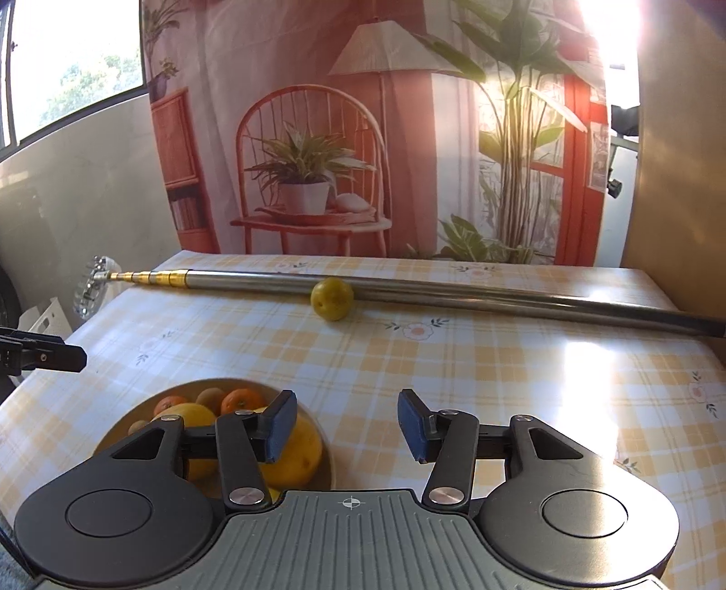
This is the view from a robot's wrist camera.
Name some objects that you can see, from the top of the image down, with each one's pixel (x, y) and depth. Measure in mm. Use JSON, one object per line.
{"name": "printed fabric backdrop", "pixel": [461, 130], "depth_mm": 602}
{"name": "yellow fruit", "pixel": [332, 298], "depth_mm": 361}
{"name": "long metal pole", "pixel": [508, 301], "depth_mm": 345}
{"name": "brown round fruit", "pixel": [212, 398], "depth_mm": 253}
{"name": "brown round fruit", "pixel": [247, 399], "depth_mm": 245}
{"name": "brown round fruit", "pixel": [164, 404], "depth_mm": 239}
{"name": "yellow fruit", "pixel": [192, 414], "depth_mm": 202}
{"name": "yellow fruit", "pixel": [300, 459], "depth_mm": 184}
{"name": "brown bowl", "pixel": [323, 479], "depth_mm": 190}

